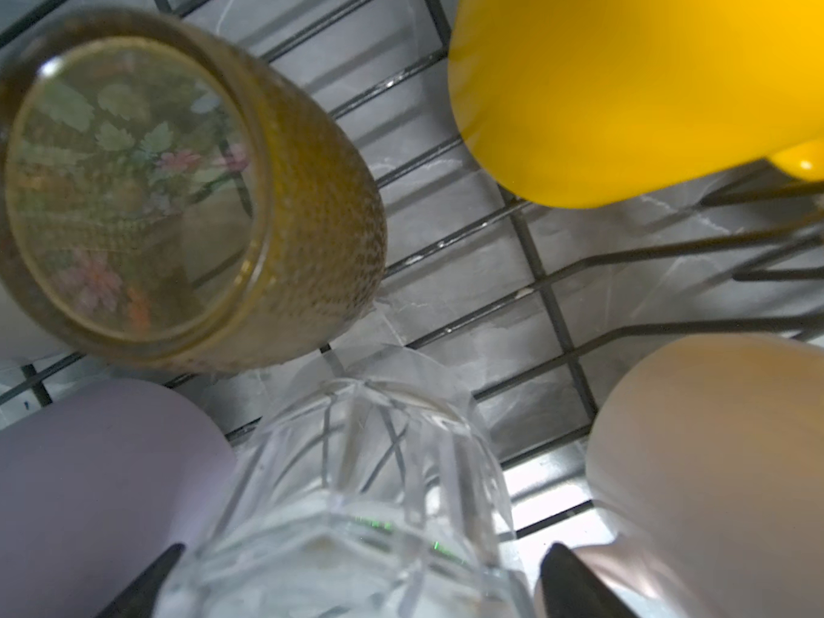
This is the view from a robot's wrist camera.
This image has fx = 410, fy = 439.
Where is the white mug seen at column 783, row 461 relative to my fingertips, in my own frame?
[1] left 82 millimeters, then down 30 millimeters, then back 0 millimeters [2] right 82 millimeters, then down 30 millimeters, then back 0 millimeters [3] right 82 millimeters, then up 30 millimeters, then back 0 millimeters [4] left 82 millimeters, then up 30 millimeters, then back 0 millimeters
[3]
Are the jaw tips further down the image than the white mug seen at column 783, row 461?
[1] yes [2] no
[1]
